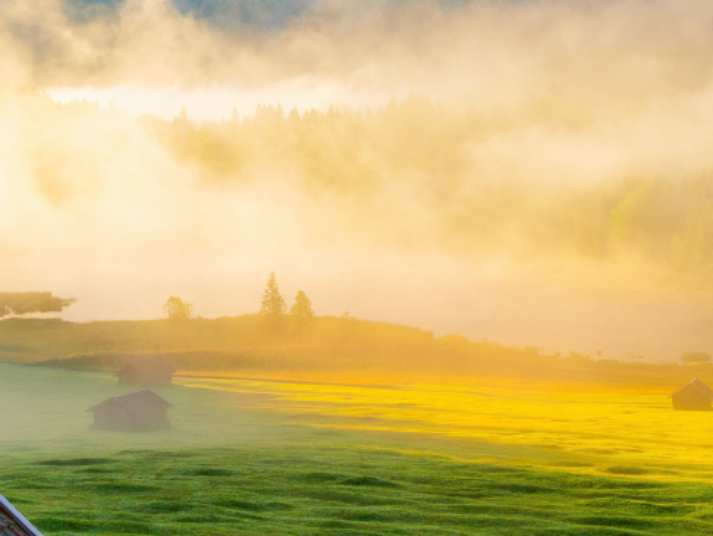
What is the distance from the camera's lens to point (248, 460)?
66.9 meters

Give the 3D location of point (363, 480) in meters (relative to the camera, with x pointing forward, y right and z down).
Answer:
(61.34, 0.18, 13.09)

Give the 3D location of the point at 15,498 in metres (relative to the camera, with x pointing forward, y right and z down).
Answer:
(48.40, -17.18, 11.64)

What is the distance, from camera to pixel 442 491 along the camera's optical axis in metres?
60.0

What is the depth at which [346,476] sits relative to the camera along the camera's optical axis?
2447 inches

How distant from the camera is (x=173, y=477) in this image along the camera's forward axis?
57284 mm

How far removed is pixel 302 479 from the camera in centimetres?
6039

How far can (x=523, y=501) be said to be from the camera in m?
57.8

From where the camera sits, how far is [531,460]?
250 feet

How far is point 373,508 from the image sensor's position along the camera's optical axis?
51801 mm

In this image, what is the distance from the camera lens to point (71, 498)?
49114 millimetres

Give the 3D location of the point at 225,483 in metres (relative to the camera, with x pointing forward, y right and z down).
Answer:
(56.79, -7.70, 12.48)
